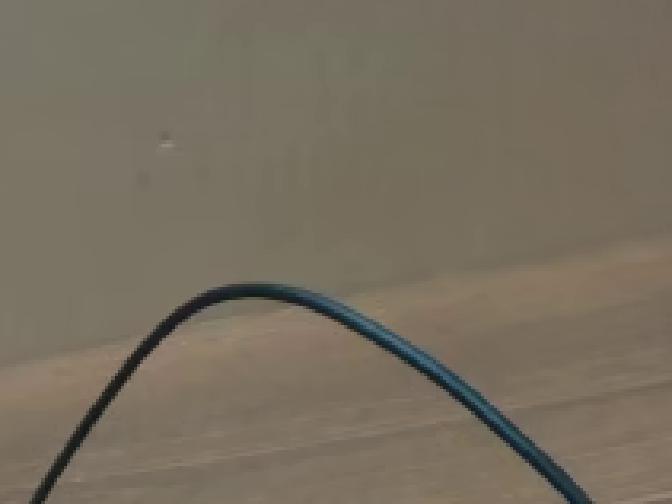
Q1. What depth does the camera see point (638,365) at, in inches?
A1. 20.2 inches.

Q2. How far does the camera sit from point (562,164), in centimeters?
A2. 63.4 centimeters.

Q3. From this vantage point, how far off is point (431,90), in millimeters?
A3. 609 millimeters.

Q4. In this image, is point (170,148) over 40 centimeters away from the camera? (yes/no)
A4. Yes.

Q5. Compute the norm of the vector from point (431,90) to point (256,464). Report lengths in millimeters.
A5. 247 millimeters.

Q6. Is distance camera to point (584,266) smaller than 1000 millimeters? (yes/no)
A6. Yes.

